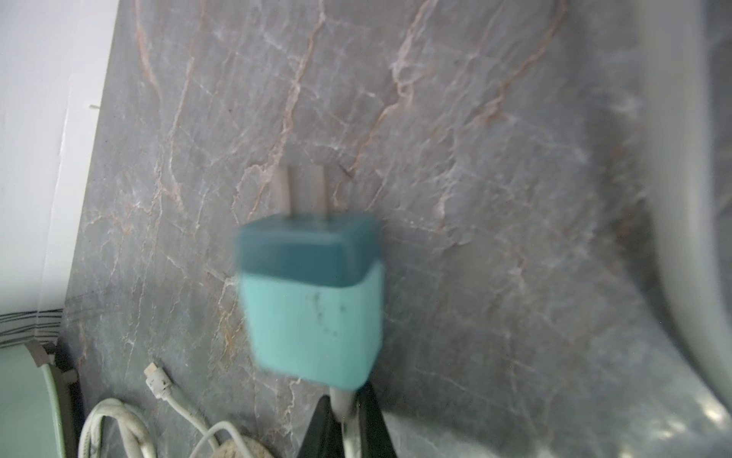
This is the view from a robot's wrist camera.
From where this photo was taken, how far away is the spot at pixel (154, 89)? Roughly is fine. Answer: Roughly 13 cm.
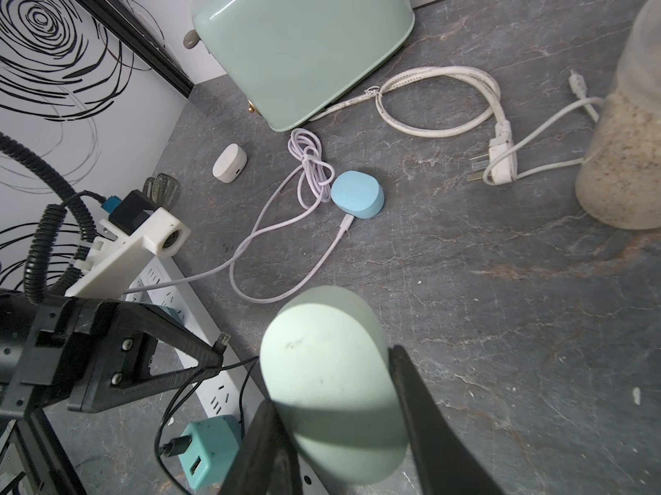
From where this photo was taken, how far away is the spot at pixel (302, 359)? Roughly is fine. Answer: Roughly 8 cm.
